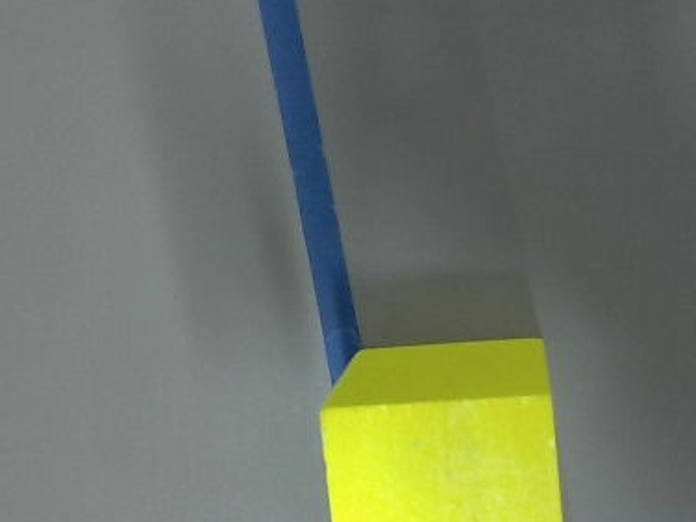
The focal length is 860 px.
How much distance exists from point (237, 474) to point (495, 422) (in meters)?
0.09

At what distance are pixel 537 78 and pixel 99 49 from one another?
11.5cm

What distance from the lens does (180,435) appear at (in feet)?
0.81

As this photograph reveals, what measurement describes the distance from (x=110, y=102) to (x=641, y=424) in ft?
0.54

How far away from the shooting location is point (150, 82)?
23.1 cm

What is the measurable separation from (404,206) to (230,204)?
0.153ft

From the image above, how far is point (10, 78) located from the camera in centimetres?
23.8

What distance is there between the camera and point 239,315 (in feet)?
0.78

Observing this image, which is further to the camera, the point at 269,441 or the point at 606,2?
the point at 269,441

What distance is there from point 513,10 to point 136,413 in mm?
150

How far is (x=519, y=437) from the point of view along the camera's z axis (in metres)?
0.18

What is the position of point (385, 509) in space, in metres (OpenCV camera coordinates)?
(0.008, 0.053, 0.186)

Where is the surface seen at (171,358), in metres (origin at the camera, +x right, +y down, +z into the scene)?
(-0.048, 0.027, 0.243)

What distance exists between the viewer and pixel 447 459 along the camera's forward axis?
0.18 m

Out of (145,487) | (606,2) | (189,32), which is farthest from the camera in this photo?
(145,487)

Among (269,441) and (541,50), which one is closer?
(541,50)

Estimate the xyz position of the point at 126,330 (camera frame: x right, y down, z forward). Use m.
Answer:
(-0.060, 0.019, 0.244)

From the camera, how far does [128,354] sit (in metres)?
0.24

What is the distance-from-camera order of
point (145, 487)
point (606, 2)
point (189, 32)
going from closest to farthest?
1. point (606, 2)
2. point (189, 32)
3. point (145, 487)

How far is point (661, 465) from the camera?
22.0 cm

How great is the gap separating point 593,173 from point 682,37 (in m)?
0.04

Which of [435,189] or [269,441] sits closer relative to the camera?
[435,189]

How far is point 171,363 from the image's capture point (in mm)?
243
